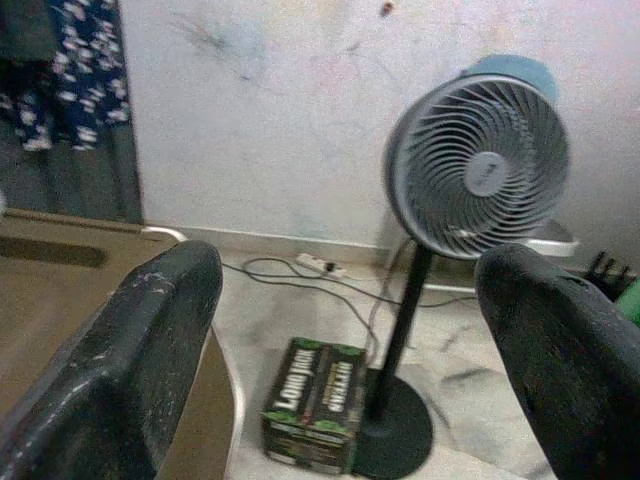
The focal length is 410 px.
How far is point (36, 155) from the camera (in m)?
0.819
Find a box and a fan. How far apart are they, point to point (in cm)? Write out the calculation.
Box: at (312, 412), depth ≈ 80.3 cm
Fan: at (476, 164), depth ≈ 54.5 cm
Gap across the image ≈ 49.6 cm
Depth gap = 80.3 − 54.5 = 25.8 cm
Distance = √(gap across the image² + depth gap²) = √(49.6² + 25.8²) = 55.9 cm
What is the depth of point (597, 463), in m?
0.063
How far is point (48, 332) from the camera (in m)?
0.213
